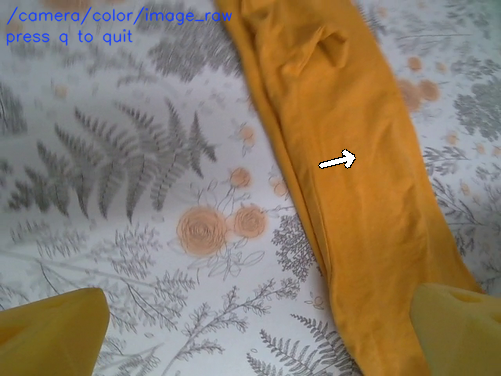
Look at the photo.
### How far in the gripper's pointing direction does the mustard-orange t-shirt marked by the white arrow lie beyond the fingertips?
8.0 in

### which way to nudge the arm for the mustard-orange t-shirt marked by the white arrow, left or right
right

